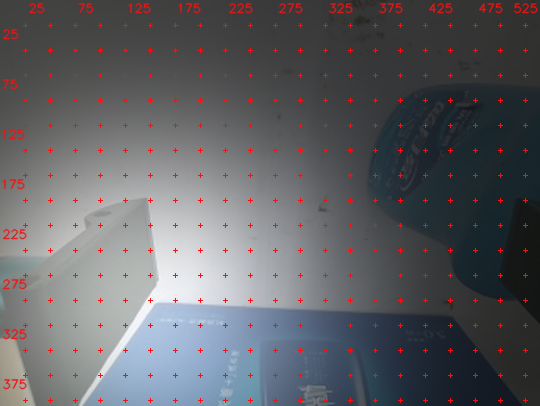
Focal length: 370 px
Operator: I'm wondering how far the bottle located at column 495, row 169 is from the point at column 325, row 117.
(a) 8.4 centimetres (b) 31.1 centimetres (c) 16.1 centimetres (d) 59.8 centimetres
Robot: c
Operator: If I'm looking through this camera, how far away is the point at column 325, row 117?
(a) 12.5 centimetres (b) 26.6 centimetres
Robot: b
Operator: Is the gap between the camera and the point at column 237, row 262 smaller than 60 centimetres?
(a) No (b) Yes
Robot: b
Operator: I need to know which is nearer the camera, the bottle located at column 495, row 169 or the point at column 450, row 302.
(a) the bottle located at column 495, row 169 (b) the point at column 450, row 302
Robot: a
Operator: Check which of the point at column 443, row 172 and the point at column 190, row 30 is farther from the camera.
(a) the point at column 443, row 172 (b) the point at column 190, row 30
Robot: b
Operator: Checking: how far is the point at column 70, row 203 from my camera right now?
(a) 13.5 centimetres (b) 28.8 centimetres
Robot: b
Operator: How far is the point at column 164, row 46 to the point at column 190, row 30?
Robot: 2.1 centimetres
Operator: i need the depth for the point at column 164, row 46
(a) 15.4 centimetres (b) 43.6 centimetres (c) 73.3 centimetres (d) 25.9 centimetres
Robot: d
